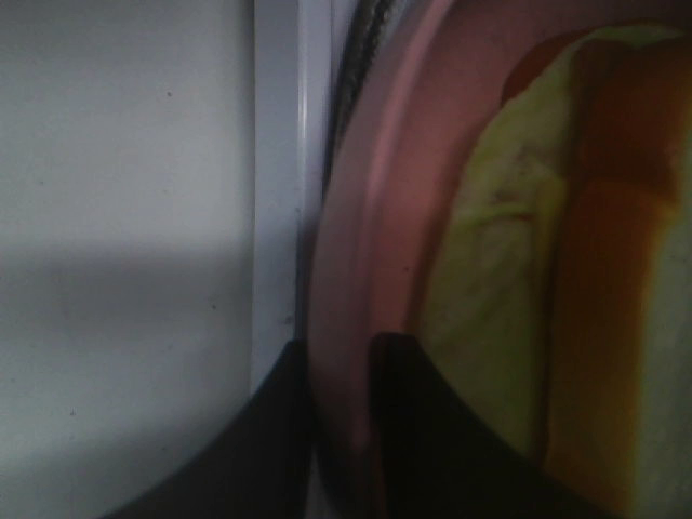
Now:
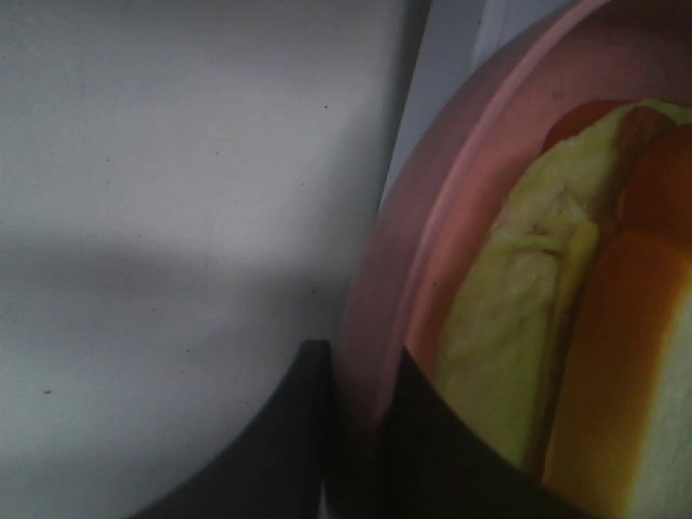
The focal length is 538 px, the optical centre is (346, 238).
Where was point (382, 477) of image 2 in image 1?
on the gripper
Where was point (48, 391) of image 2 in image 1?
out of view
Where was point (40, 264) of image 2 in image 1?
out of view
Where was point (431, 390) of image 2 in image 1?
on the gripper
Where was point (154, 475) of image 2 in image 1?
out of view
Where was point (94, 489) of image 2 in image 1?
out of view
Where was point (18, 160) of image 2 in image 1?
out of view
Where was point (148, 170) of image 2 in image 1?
out of view
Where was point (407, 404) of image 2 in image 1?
on the gripper
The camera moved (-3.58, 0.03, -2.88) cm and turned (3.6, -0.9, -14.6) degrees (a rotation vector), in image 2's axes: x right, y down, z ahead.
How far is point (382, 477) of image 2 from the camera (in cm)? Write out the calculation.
Match in image 1: it moves with the camera, so can't triangulate
Depth ≈ 8.9 cm
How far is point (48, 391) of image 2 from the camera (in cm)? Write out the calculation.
Match in image 1: out of view, so can't triangulate
Depth ≈ 15.8 cm
